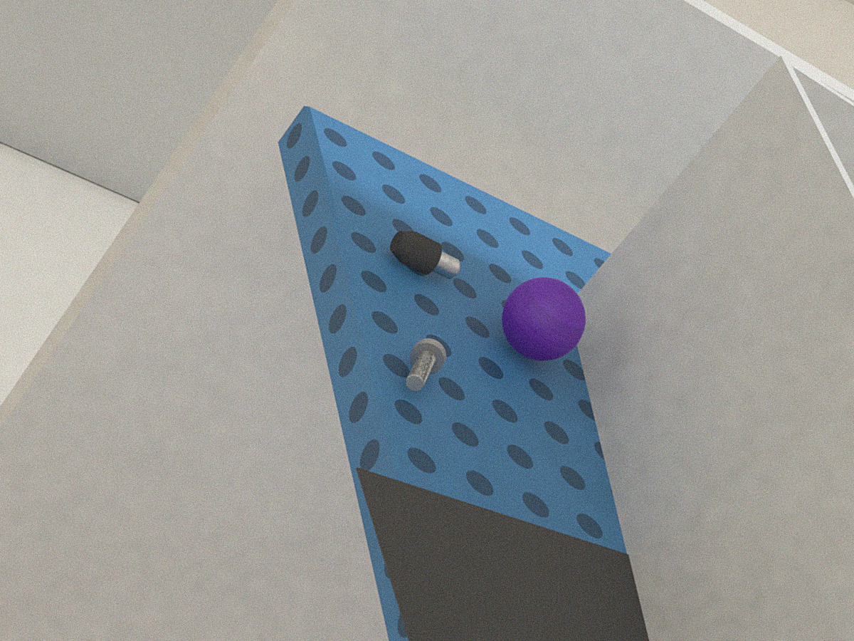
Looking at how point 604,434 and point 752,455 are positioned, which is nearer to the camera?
point 752,455

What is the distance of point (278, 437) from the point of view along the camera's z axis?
117.2cm

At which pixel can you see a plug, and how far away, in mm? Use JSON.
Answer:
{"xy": [423, 254], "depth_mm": 862}

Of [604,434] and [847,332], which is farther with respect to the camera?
[604,434]

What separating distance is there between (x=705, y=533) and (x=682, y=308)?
13.5cm

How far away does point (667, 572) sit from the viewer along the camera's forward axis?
760 millimetres

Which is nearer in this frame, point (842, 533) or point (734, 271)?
point (842, 533)

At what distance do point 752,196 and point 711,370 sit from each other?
0.297 feet

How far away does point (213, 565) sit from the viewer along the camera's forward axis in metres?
1.234

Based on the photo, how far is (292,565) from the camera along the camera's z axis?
1248mm

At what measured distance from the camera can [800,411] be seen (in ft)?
2.396

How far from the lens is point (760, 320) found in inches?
30.94

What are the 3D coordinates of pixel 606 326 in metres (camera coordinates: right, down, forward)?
(0.089, 0.003, 0.902)

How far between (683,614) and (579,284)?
0.918 ft

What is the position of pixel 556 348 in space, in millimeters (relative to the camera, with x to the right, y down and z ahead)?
(61, 13, 856)

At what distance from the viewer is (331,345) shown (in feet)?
2.688

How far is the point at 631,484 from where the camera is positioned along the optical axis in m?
0.815

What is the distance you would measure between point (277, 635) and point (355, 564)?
0.084 meters
